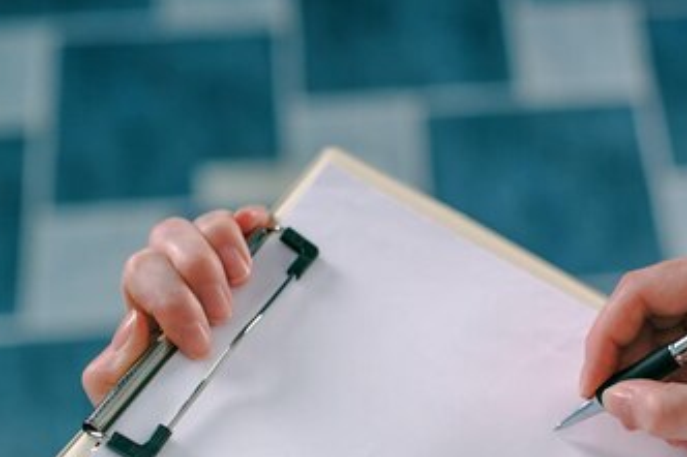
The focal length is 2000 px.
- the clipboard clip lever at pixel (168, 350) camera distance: 29 in.
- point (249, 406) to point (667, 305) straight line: 7 in.
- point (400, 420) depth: 29 in.
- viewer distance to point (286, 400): 29 in.
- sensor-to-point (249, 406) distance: 29 in.
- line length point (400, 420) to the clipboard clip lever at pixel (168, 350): 4 in.
